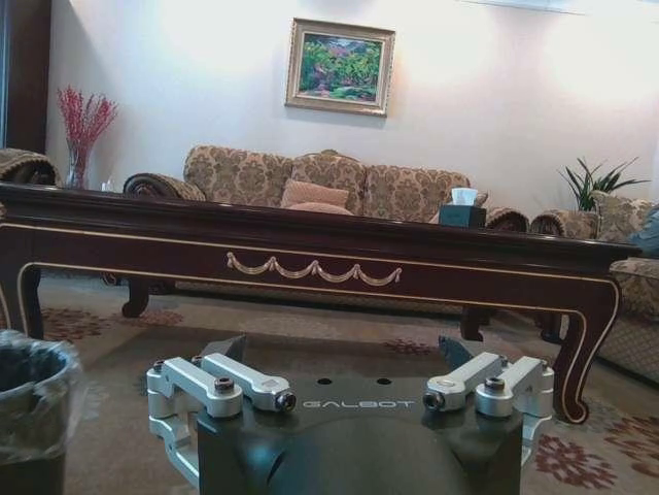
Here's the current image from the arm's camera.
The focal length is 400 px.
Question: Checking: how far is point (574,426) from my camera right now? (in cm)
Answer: 109.6

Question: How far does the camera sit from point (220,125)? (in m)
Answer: 3.122

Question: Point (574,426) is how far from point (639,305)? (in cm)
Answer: 64.1

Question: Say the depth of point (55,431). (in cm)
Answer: 50.9

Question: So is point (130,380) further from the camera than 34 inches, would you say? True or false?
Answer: true

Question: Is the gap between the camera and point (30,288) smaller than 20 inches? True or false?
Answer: false

